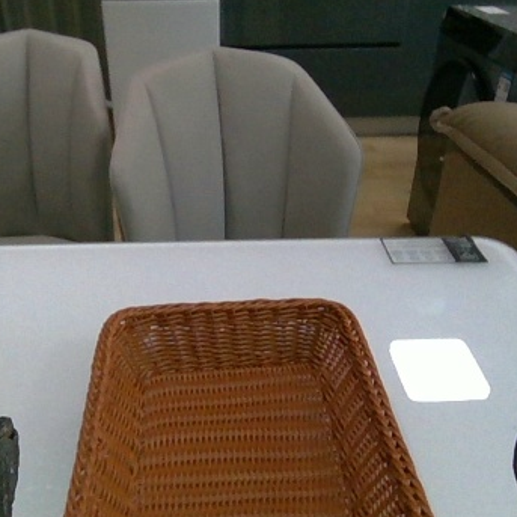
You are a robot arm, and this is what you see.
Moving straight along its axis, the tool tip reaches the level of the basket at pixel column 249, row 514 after 24.1 centimeters.
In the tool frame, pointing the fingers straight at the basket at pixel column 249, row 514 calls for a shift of 1.6 centimeters right and 30.2 centimeters down.
